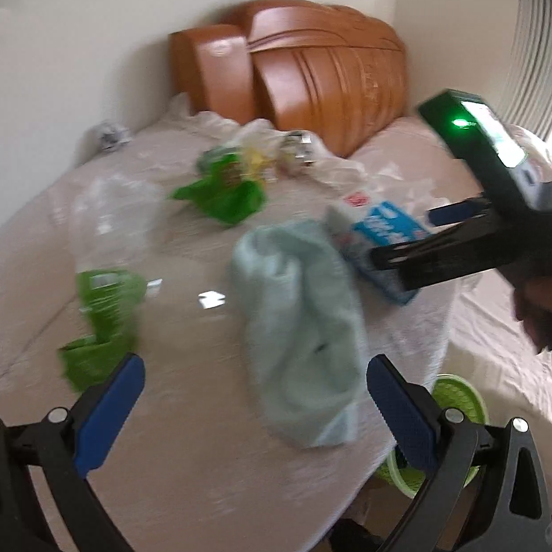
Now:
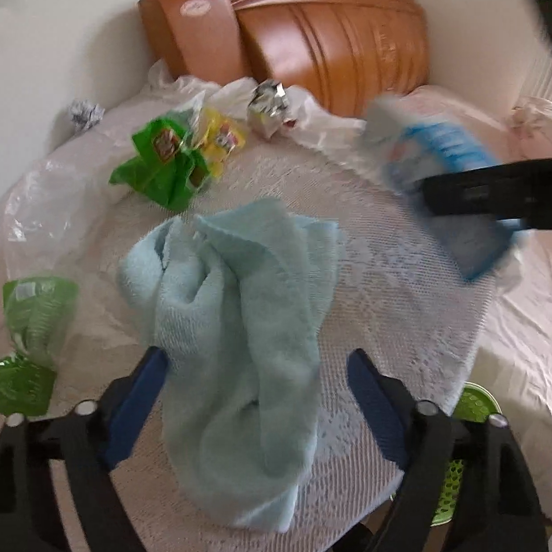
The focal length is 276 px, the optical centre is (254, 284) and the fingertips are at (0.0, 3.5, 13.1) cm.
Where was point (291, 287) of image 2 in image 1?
[341, 271]
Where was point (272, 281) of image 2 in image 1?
[329, 267]
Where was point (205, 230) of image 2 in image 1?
[283, 234]
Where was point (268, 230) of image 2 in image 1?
[319, 237]
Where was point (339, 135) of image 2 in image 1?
[345, 174]
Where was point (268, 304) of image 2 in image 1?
[328, 282]
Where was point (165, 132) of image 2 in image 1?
[235, 164]
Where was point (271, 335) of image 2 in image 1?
[332, 299]
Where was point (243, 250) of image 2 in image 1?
[307, 249]
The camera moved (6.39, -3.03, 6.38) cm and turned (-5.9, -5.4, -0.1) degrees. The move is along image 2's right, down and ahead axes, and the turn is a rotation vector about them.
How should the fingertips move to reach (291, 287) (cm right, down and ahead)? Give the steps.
Same point in image 1: (341, 271)
Lens distortion: small
With the camera's turn undone = (341, 271) rotated by (5.9, 5.4, 0.1) degrees = (372, 241)
Parallax in x = 372 − 291 = 81 px
Pixels from centre = 372 − 254 = 118 px
Depth = (focal length × move right − pixels from centre × move ahead) ÷ parallax = (276 × 6.39 − 118 × 6.38) ÷ 81 = (1763.64 − 752.84) ÷ 81 = 1010.8 ÷ 81 = 12.5 cm
Right of the camera = (x − centre x) × depth ÷ focal length = (291 − 254) × 12.5 ÷ 276 = 1.7 cm
Down from the camera = (y − centre y) × depth ÷ focal length = (287 − 284) × 12.5 ÷ 276 = 0.1 cm
From the fingertips = (right, down, depth) − fingertips = (1.7, 0.1, 12.5) − (0.0, 3.5, 13.1) = (1.7, -3.4, -0.6) cm
Would closing now pinch that exact spot? no
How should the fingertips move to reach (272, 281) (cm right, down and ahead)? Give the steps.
Same point in image 1: (329, 267)
Lens distortion: small
With the camera's turn undone = (329, 267) rotated by (5.9, 5.4, 0.1) degrees = (359, 237)
Parallax in x = 359 − 272 = 87 px
Pixels from centre = 359 − 254 = 105 px
Depth = (focal length × move right − pixels from centre × move ahead) ÷ parallax = (276 × 6.39 − 105 × 6.38) ÷ 87 = (1763.64 − 669.9) ÷ 87 = 1093.74 ÷ 87 = 12.6 cm
Right of the camera = (x − centre x) × depth ÷ focal length = (272 − 254) × 12.6 ÷ 276 = 0.8 cm
Down from the camera = (y − centre y) × depth ÷ focal length = (281 − 284) × 12.6 ÷ 276 = -0.1 cm
From the fingertips = (right, down, depth) − fingertips = (0.8, -0.1, 12.6) − (0.0, 3.5, 13.1) = (0.8, -3.6, -0.5) cm
Would closing now pinch that exact spot? no
